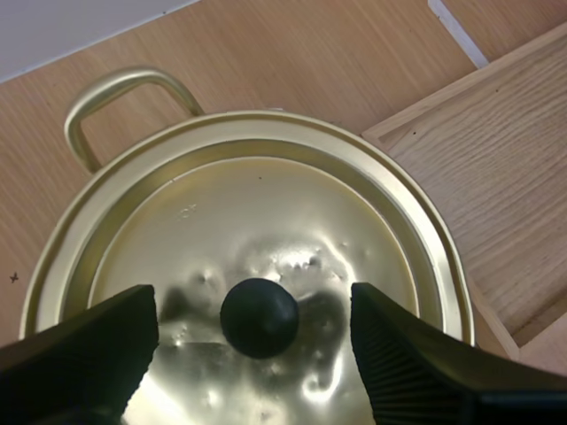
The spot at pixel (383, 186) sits 15 cm from the camera.
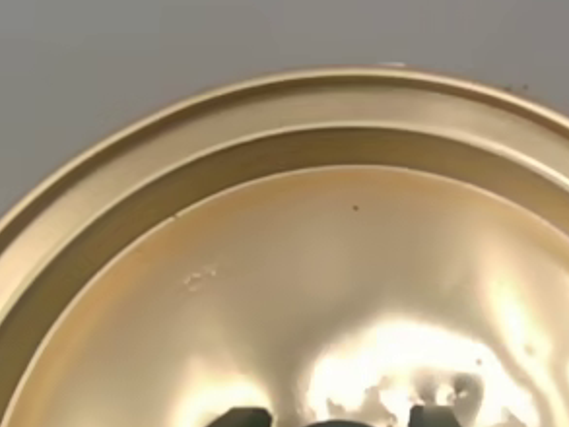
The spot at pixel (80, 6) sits 23 cm from the camera.
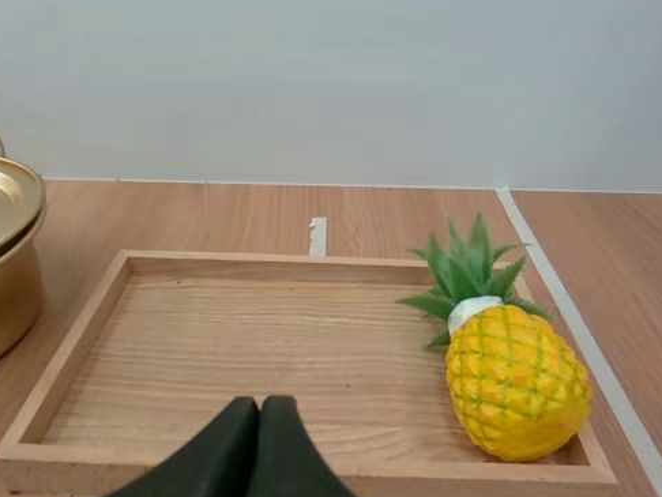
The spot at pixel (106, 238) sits 40 cm from the camera.
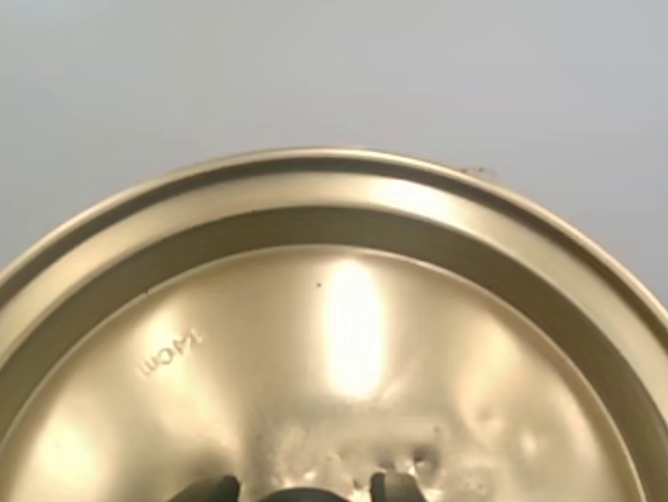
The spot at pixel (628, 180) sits 42 cm from the camera.
